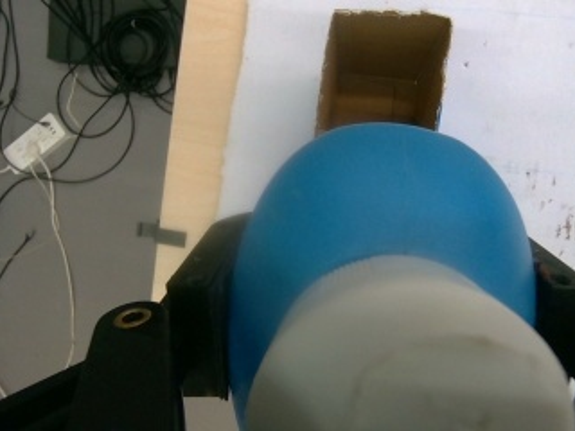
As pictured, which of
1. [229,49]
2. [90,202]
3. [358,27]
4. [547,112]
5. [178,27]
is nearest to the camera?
[358,27]

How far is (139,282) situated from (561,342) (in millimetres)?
1322

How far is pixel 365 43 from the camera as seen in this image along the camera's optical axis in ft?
1.227

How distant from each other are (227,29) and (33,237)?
1.146 meters

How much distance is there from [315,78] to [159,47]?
874mm

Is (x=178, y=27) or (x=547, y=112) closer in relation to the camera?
(x=547, y=112)

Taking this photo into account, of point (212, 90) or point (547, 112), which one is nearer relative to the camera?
point (547, 112)

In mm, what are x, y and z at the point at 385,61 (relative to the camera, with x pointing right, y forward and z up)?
(107, 414, 167)

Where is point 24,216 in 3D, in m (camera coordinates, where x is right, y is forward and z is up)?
(-0.847, 1.330, -0.003)

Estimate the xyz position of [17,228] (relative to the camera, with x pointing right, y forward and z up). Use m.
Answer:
(-0.874, 1.338, -0.044)

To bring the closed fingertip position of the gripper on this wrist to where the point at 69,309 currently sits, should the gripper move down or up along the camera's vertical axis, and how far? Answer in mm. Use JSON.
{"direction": "down", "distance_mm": 298}

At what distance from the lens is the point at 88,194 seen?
1.286m

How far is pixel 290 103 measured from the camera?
49.2cm

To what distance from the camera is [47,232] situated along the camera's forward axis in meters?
1.319

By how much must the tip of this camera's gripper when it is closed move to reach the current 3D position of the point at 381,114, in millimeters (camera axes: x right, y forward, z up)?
(96, 354, 131)

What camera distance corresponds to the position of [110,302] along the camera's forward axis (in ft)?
4.239

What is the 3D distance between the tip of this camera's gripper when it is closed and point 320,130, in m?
0.238

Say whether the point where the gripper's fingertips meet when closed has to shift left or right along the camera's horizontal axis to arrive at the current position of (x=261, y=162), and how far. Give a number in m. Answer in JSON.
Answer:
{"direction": "left", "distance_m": 0.051}

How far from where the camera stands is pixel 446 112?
45.6 cm

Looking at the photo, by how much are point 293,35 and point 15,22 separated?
1238 millimetres

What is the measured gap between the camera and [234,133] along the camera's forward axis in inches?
19.93

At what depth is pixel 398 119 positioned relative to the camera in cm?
46.3

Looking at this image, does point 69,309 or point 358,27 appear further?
point 69,309

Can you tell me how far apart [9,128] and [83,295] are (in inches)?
22.98

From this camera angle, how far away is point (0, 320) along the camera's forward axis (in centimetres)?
136.6

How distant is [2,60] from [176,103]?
44.55 inches

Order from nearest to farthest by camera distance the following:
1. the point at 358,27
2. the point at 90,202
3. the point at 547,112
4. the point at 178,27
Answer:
1. the point at 358,27
2. the point at 547,112
3. the point at 178,27
4. the point at 90,202
